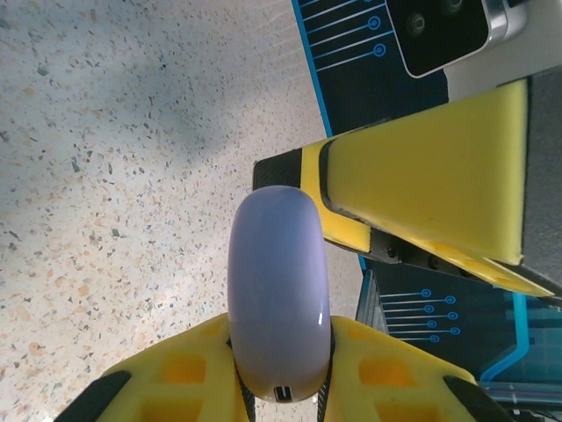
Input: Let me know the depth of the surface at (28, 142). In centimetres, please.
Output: That's 12.0 centimetres.
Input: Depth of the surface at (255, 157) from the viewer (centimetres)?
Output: Roughly 28.0 centimetres from the viewpoint.
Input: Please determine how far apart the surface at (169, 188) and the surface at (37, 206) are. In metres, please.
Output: 0.068 metres or so.
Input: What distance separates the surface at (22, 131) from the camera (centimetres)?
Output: That's 11.9 centimetres.
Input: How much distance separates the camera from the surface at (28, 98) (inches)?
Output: Close to 4.8 inches.
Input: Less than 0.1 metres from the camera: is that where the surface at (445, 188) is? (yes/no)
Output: Yes.
